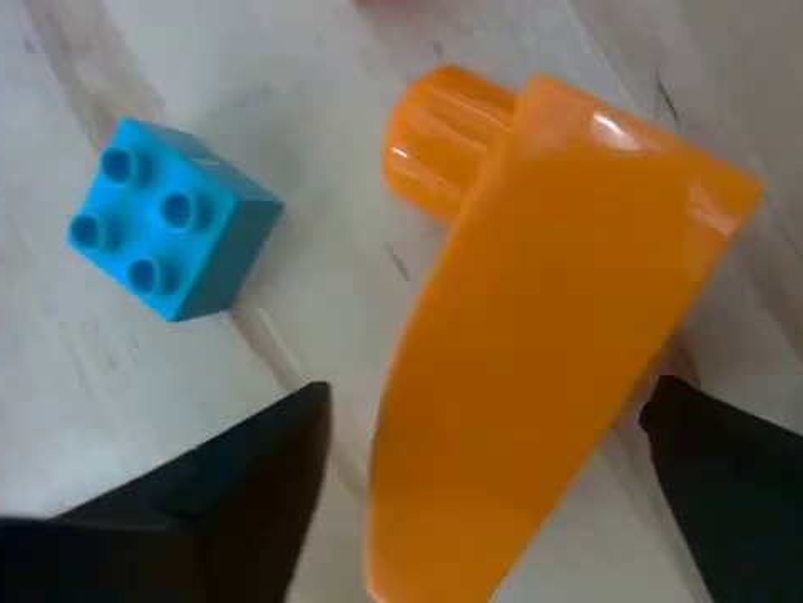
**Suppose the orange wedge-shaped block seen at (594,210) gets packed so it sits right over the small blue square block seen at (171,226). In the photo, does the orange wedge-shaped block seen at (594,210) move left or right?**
Left

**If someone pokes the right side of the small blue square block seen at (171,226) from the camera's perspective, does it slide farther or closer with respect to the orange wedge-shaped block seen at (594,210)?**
Farther

